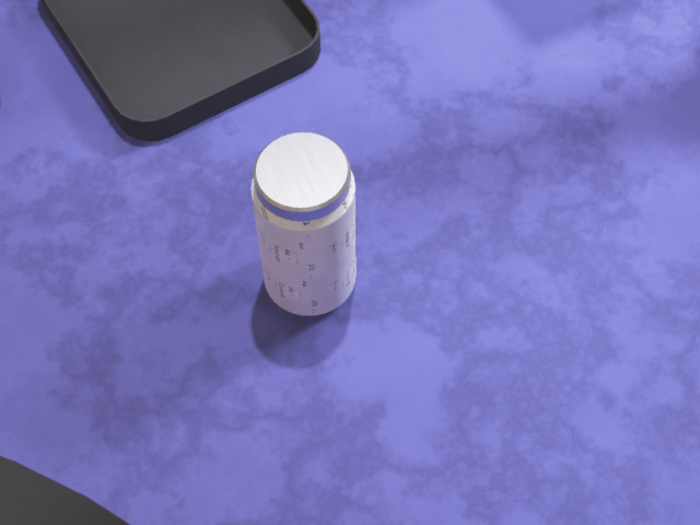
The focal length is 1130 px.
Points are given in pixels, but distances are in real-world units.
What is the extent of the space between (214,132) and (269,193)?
218mm

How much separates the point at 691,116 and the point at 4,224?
55.2 cm

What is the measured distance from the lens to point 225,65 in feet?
3.110

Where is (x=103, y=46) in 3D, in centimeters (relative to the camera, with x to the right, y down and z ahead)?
(-20.9, -18.3, 96.0)

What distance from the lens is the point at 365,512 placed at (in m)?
0.754

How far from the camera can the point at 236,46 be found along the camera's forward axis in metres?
0.958

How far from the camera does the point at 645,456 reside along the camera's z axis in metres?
0.772

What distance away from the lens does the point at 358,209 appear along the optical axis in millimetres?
877

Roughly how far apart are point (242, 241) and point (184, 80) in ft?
0.541

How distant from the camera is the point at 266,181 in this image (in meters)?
0.720

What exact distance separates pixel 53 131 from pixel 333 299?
284 mm

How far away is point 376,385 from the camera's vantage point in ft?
2.627

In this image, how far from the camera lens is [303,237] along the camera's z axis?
2.398 feet

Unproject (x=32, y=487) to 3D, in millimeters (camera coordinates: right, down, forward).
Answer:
(-63, 44, 224)

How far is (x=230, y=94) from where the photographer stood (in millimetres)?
915

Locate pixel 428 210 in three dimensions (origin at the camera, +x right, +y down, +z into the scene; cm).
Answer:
(6.0, -4.0, 87.6)
